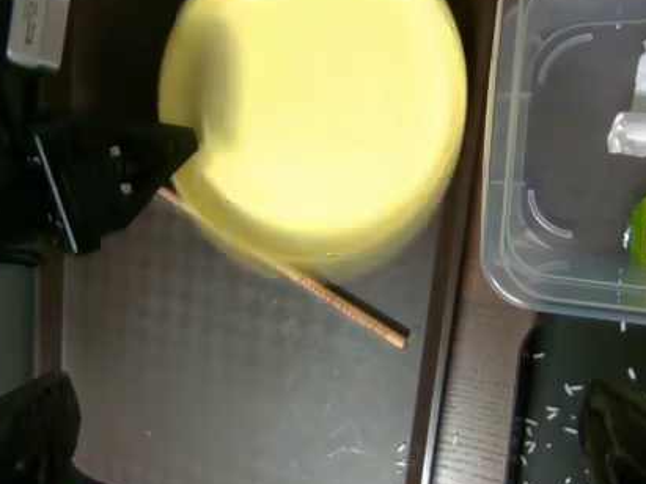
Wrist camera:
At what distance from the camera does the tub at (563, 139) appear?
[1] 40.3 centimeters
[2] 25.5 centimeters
2
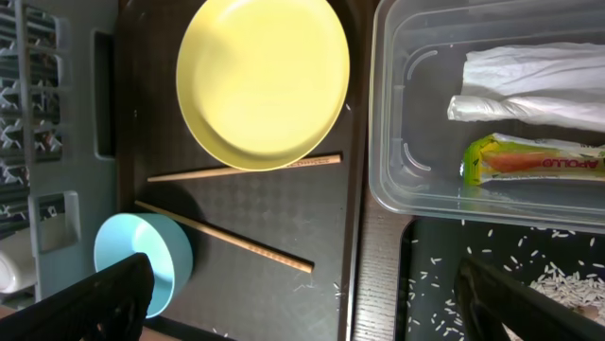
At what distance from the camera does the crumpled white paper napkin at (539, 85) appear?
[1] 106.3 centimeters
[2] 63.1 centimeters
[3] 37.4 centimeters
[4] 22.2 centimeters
4
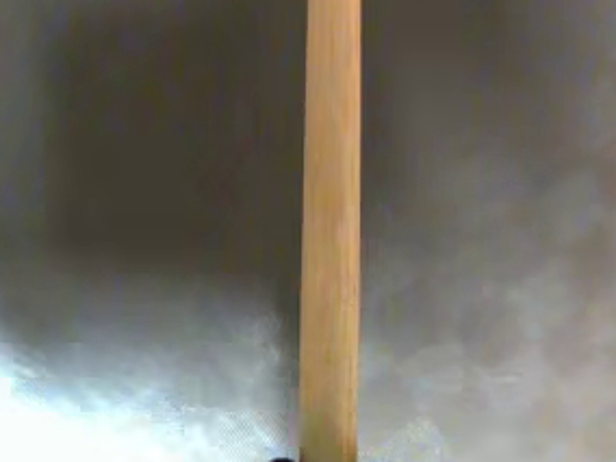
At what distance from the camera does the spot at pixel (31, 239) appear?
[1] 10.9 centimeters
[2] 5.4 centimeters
1
